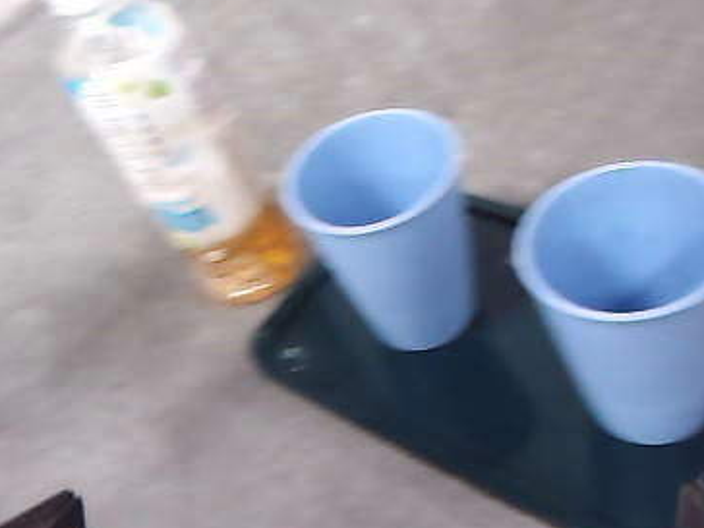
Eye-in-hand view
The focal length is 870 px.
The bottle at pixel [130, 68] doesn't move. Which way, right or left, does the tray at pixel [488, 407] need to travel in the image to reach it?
left
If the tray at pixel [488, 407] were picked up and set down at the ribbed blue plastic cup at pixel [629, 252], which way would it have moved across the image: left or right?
right
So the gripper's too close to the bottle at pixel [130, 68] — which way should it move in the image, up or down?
down
